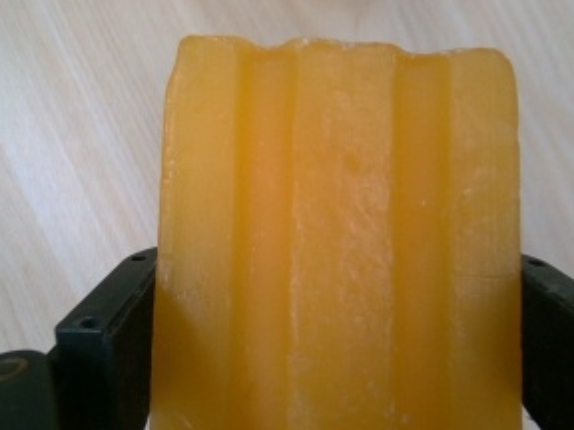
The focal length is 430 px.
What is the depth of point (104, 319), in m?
0.065
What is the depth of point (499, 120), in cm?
7.7
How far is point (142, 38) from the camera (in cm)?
16.0
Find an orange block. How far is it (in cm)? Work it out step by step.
Pixel: (337, 269)
Edges: (158, 256), (519, 256)
Span in the image = 519 - 158 = 361 px
Physical span ≈ 6.3 cm
Distance from the camera = focal length · physical span / span in the image = 430 · 6.3 / 361 = 7.5 cm
